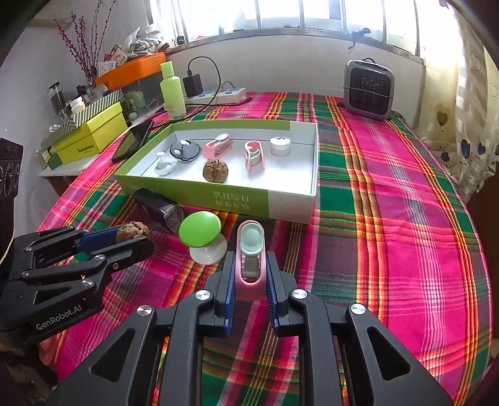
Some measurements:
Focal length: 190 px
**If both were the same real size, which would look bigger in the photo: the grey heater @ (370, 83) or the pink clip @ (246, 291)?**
The pink clip.

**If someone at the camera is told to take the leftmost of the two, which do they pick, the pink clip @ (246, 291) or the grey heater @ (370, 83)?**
The pink clip.

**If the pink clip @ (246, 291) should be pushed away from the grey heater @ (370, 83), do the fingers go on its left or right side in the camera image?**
Right.

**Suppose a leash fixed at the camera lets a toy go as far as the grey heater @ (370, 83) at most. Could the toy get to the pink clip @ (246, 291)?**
Yes.

